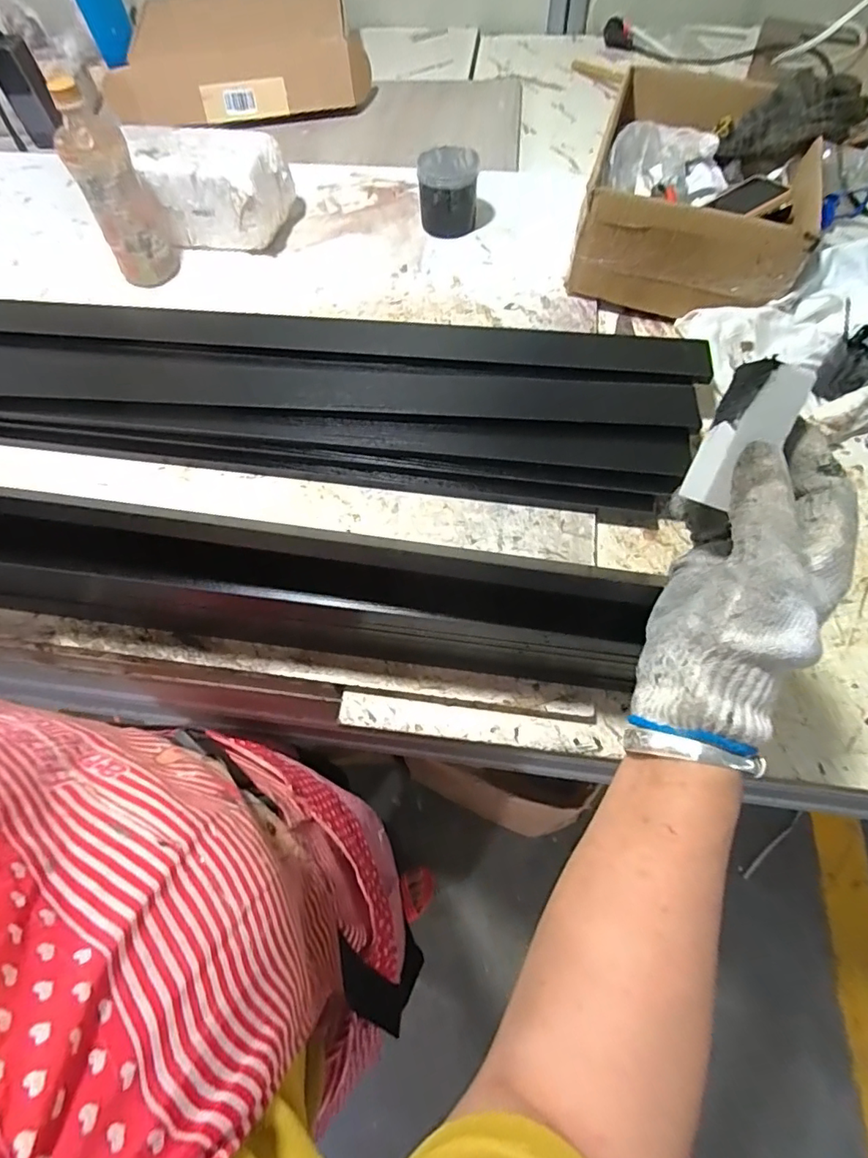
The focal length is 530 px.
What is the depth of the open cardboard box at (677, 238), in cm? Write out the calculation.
Opposite edges: (581, 207), (821, 207)
Physical size ≈ 30.4 cm
Apparent size = 821 − 581 = 240 px
Distance from the camera = focal length × physical size ÷ apparent size = 530 × 30.4 ÷ 240 = 67.1 cm
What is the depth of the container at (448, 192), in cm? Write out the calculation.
Opposite edges: (447, 146), (447, 239)
Physical size ≈ 12.9 cm
Apparent size = 239 − 146 = 93 px
Distance from the camera = focal length × physical size ÷ apparent size = 530 × 12.9 ÷ 93 = 73.5 cm
